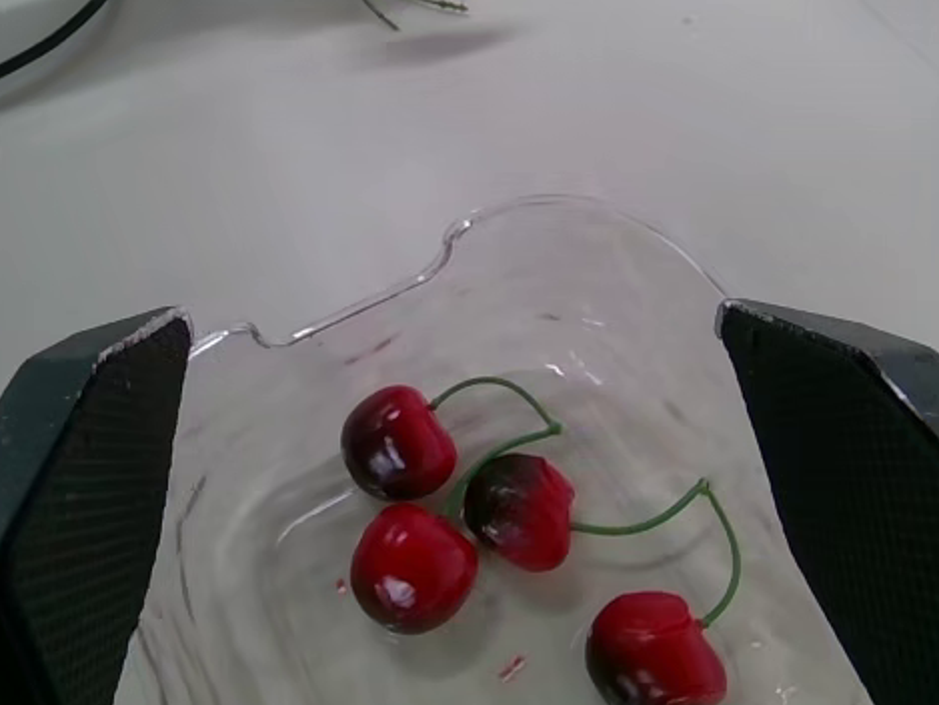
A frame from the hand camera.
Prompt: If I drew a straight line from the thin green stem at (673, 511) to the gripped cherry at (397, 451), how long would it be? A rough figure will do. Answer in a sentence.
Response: In the real scene, the thin green stem at (673, 511) and the gripped cherry at (397, 451) are separated by 0.08 m, point to point.

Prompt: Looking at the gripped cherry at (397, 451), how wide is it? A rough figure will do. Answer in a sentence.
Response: The estimated width of the gripped cherry at (397, 451) is 0.03 m.

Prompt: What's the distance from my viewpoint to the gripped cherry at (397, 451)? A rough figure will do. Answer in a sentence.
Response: Looking through the camera, the gripped cherry at (397, 451) is about 0.22 m away.

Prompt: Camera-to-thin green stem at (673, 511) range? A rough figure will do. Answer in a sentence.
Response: The camera depth at the thin green stem at (673, 511) is 0.23 m.

